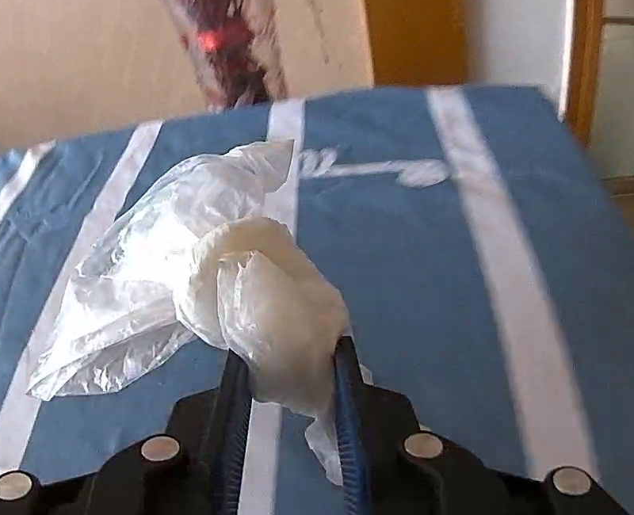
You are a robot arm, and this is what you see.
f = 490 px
**Question:** At which pixel can you see a white bag, and how far away, in meters? If it isn't there, say null.
**Answer:** (x=271, y=305), 0.121 meters

**Question:** Locate a blue striped cloth and estimate the distance from the camera (meters). If it isn't there, say null.
**Answer:** (x=532, y=352), 0.215 meters

